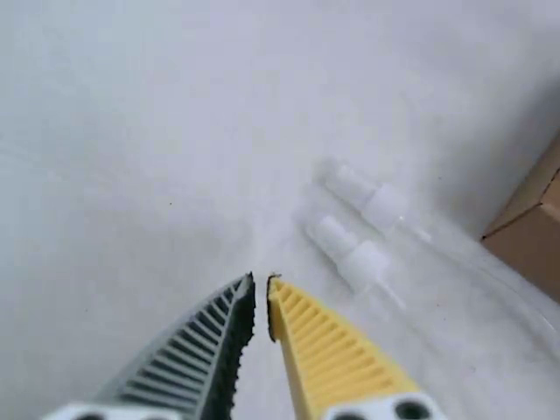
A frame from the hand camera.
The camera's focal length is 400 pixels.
Q1. Between pixel <339, 405> and pixel <52, 134>, what's closest to the camera?
A1. Pixel <339, 405>

Q2. Which one is deeper in the image, pixel <556, 86> or pixel <168, 324>?
A2. Pixel <556, 86>

Q3. Depth of pixel <375, 117> from the viewer?
A3. 21cm

Q4. From this vantage point, how far off is pixel <73, 304>?
A4. 18cm

Q5. please estimate depth for pixel <445, 185>
A5. 20cm

Q6. How far is it from pixel <375, 117> over to pixel <168, 324>?
A6. 14cm

